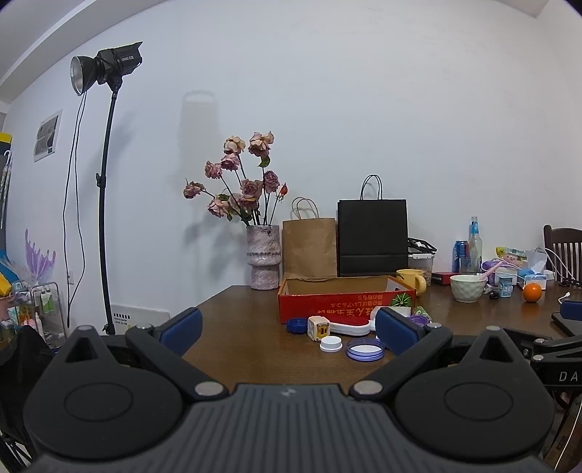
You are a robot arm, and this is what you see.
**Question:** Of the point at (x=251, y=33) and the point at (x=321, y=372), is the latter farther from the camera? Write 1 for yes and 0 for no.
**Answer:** 0

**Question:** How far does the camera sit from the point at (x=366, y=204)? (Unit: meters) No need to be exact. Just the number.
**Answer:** 0.94

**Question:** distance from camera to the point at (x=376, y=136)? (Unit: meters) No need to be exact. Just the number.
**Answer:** 1.03

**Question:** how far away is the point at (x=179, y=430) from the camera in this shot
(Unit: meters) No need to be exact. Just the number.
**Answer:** 0.04

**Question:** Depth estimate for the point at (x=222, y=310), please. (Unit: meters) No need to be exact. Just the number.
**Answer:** 0.72

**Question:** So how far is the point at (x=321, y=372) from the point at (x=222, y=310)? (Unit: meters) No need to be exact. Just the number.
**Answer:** 0.42

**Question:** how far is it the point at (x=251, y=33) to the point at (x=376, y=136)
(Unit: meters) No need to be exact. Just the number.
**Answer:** 0.84

